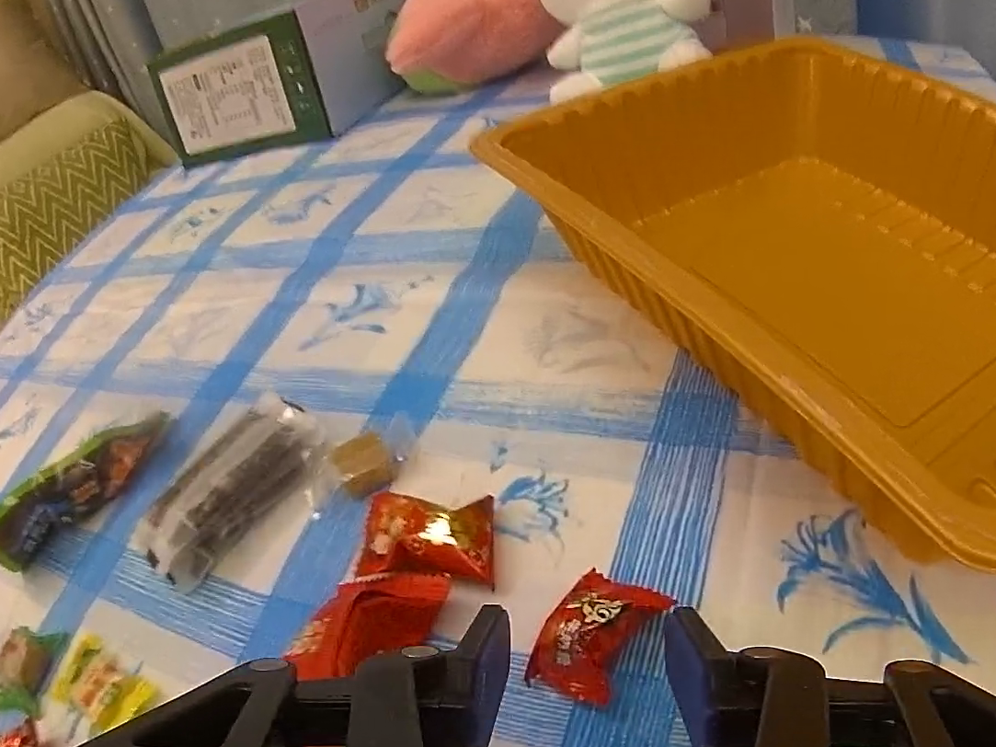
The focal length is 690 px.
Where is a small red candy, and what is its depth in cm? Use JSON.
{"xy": [592, 637], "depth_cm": 17.7}
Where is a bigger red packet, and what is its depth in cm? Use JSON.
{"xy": [367, 627], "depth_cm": 18.4}
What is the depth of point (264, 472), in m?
0.24
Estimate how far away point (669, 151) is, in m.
0.32
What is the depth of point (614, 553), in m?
0.21
